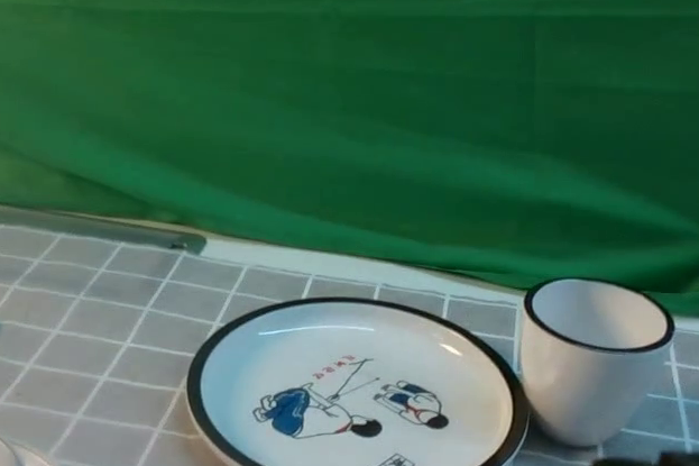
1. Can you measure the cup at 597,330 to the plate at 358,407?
14.0 cm
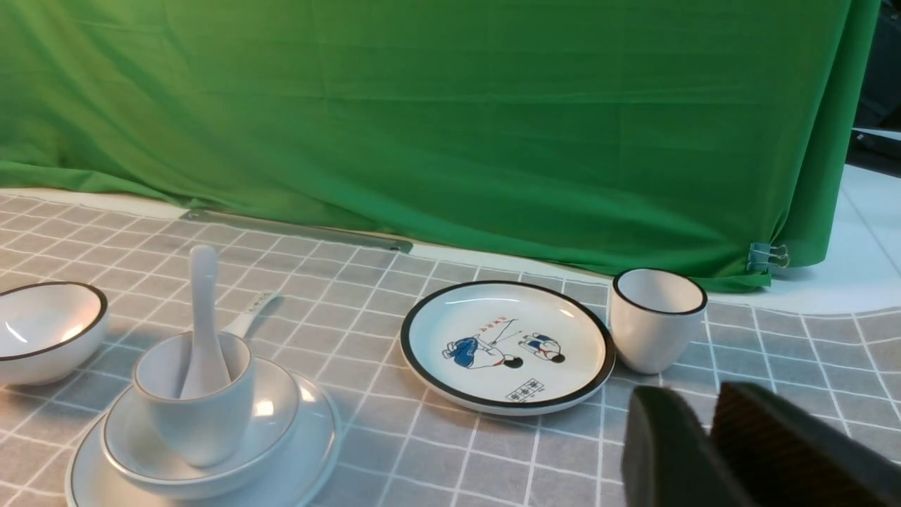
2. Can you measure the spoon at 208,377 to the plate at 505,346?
27.0 cm
